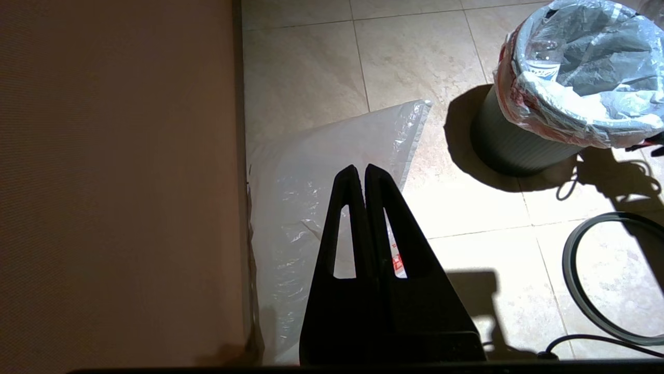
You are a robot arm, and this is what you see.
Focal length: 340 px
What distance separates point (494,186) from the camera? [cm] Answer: 75.7 centimeters
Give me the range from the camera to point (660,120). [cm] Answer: 48.4 centimeters
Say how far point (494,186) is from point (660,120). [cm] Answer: 30.7 centimeters
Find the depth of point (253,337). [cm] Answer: 60.8 centimeters
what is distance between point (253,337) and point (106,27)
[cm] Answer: 51.7 centimeters
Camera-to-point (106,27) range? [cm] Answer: 27.0 centimeters
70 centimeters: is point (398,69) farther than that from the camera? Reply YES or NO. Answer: YES
